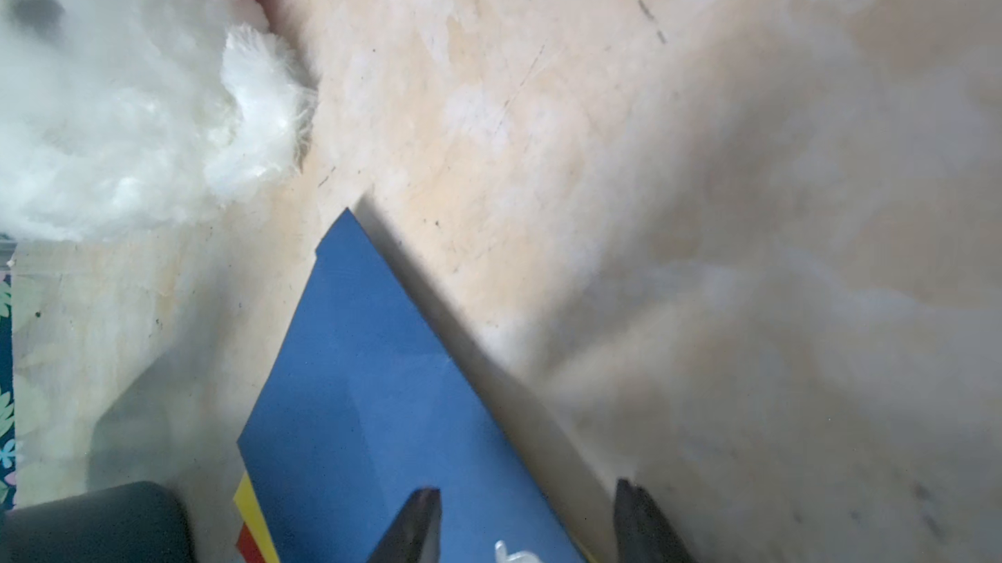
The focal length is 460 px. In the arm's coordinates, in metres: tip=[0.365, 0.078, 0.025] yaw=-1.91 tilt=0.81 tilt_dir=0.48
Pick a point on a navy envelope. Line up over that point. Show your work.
Navy envelope: at (375, 392)
Going straight down, the gripper lands at: (553, 490)
Error right in the image ≈ -0.061 m
Error up in the image ≈ 0.013 m
Image right, in the arm's axes = (cos(yaw), sin(yaw)) = (cos(-1.91), sin(-1.91)) = (-0.333, -0.943)
Image up, in the arm's axes = (-sin(yaw), cos(yaw)) = (0.943, -0.333)
Move = error right * image right + error up * image up = -0.061 * (-0.333, -0.943) + 0.013 * (0.943, -0.333) = (0.033, 0.053) m
Target = tip + move = (0.365, 0.078) + (0.033, 0.053) = (0.398, 0.131) m
Length of the move = sqrt(0.033^2 + 0.053^2) = 0.062 m
Lined up already (within 0.02 m)? 0.062 >= 0.02, so no
